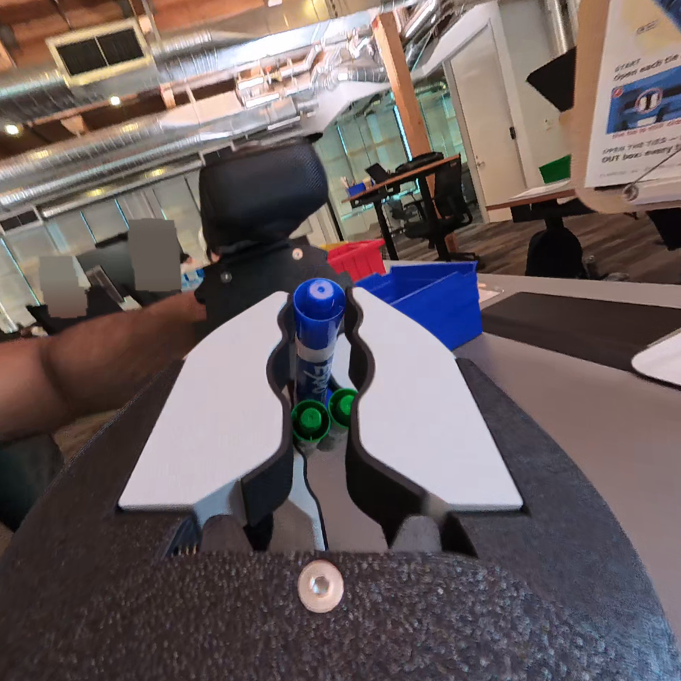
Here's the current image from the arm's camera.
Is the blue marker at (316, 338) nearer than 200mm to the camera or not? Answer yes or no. yes
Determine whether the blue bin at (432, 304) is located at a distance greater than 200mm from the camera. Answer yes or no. yes
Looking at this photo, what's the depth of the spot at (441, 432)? 78mm.
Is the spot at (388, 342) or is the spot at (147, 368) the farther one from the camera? The spot at (147, 368) is the more distant one.
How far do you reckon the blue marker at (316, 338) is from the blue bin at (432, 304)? Estimated: 384mm.
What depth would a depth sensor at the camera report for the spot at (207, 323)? The camera is 191mm from the spot at (207, 323).
